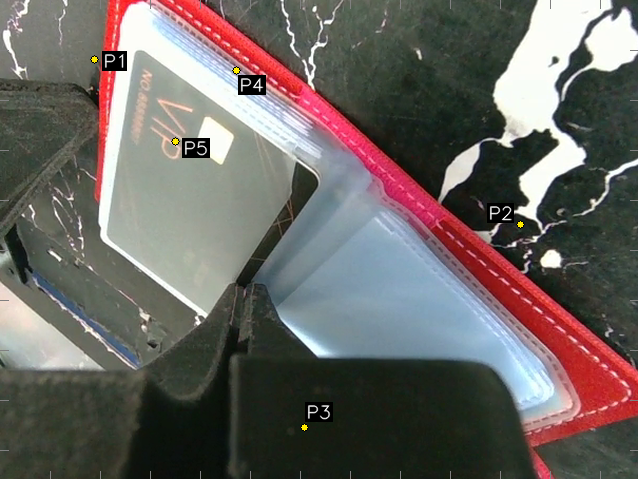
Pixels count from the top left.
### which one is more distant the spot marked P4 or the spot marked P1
The spot marked P1

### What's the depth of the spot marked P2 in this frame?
Roughly 10.1 centimeters

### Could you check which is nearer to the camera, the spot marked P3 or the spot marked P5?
The spot marked P3

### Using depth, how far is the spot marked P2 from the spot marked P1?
Roughly 13.4 centimeters

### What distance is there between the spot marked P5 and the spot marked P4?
Roughly 2.6 centimeters

